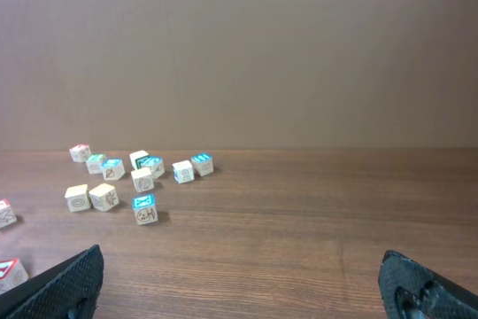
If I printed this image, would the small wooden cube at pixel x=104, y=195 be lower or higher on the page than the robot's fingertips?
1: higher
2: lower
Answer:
1: higher
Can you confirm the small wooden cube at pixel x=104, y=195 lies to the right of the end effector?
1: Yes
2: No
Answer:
2: No
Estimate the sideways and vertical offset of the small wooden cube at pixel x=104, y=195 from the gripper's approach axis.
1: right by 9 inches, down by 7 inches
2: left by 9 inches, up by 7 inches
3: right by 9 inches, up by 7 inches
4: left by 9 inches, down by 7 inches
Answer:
4: left by 9 inches, down by 7 inches
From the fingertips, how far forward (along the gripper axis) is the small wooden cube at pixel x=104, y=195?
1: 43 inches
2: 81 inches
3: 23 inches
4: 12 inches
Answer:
4: 12 inches
